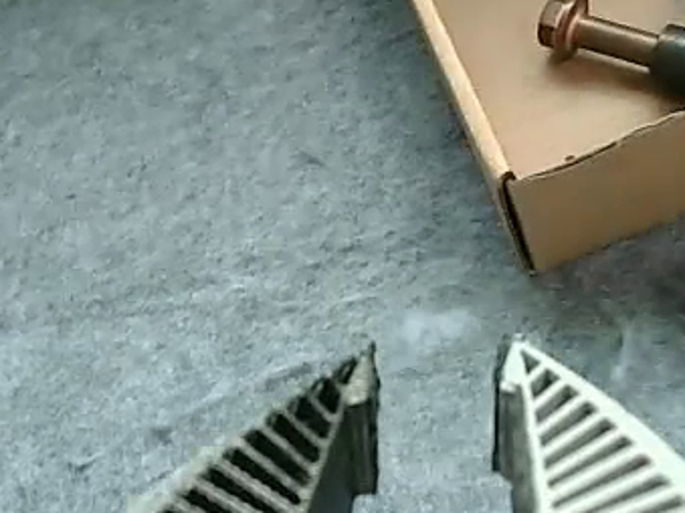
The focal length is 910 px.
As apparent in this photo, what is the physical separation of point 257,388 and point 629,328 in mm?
104

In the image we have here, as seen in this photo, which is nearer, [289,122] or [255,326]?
[255,326]

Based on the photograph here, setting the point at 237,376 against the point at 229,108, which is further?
the point at 229,108

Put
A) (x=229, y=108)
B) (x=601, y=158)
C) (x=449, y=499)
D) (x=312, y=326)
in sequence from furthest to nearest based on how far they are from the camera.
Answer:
(x=229, y=108)
(x=312, y=326)
(x=449, y=499)
(x=601, y=158)

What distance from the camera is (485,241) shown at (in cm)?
25.9

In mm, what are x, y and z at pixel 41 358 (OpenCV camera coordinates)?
(-93, 31, 293)

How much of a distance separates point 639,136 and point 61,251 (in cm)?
19.5

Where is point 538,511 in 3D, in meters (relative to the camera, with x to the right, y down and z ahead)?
(0.021, 0.027, 0.097)

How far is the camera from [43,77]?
1.162 ft

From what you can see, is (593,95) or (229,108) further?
(229,108)

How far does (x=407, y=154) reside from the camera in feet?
0.927

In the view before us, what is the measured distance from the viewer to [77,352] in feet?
0.948

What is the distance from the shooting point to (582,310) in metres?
0.240

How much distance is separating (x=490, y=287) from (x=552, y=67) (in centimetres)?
7.5

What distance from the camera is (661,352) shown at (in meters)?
0.228

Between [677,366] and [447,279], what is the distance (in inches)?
2.65

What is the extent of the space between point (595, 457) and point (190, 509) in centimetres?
4.5

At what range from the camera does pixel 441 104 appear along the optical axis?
0.288m

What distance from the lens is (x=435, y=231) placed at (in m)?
0.267

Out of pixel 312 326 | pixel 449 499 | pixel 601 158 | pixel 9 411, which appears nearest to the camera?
pixel 601 158

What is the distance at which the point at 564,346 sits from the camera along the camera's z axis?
0.778 feet

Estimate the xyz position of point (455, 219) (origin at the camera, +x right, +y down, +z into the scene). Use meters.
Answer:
(0.033, -0.011, 0.266)

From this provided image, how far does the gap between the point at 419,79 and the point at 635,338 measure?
114 millimetres
